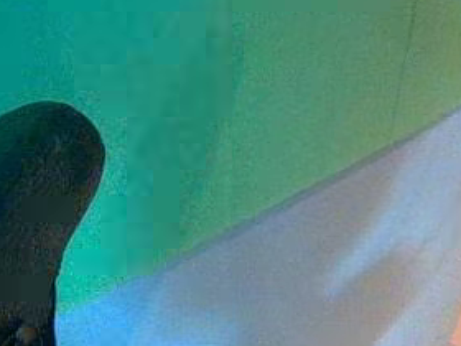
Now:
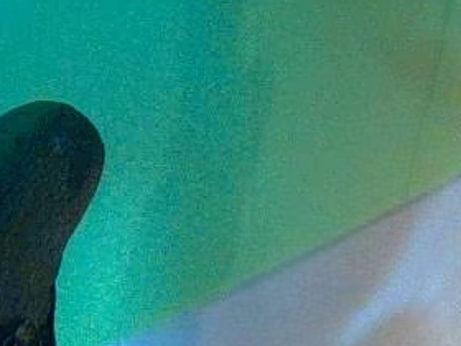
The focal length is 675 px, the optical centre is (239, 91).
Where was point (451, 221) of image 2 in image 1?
[437, 162]
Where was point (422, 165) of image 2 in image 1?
[405, 105]
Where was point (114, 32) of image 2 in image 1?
out of view
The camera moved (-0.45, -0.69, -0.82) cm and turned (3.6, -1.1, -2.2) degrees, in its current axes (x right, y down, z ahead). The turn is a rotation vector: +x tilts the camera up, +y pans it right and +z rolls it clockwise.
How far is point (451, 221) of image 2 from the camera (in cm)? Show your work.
Same point in image 1: (437, 162)
Lens distortion: small
Corrected for the turn = (437, 162) rotated by (-3.6, 1.1, 2.2) degrees = (449, 214)
Parallax in y = 214 - 221 = -7 px, too small to triangulate
Depth: about 47.5 cm
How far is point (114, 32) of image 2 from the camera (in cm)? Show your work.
Same point in image 1: out of view, so can't triangulate
Depth: about 23.3 cm
